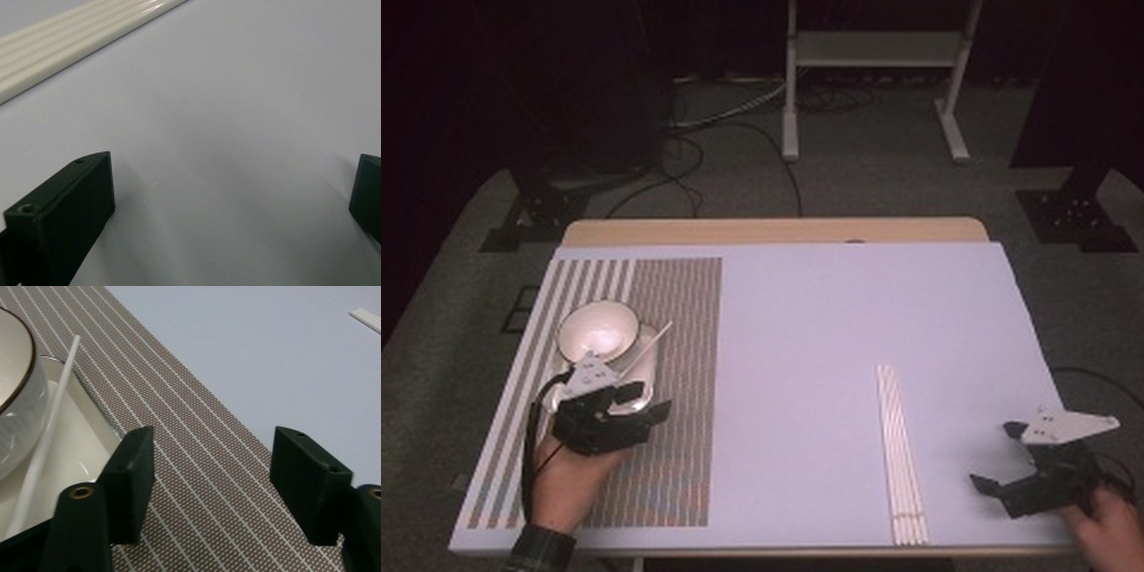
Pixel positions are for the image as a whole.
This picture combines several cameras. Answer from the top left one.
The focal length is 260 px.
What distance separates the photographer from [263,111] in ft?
0.381

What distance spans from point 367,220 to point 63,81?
5.42 inches

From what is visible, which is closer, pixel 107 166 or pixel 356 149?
pixel 107 166

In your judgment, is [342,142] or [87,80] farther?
[87,80]

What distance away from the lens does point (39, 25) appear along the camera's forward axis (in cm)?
14.0

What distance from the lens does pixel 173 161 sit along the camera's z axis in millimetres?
106

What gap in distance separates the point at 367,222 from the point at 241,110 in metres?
0.064

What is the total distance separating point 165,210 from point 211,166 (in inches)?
0.98

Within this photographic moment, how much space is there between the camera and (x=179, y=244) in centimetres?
9.1

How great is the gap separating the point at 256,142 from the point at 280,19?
8.2cm

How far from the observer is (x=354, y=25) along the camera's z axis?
14.1cm

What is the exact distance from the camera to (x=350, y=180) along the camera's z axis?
0.099m

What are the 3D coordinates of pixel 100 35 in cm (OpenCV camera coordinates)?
(-4.6, -5.5, 13.5)

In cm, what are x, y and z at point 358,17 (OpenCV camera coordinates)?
(9.8, -7.3, 14.4)

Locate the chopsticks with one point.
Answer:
(55, 41)

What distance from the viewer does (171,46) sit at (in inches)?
5.39

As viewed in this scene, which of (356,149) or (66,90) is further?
(66,90)

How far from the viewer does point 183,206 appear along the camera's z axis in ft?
0.320
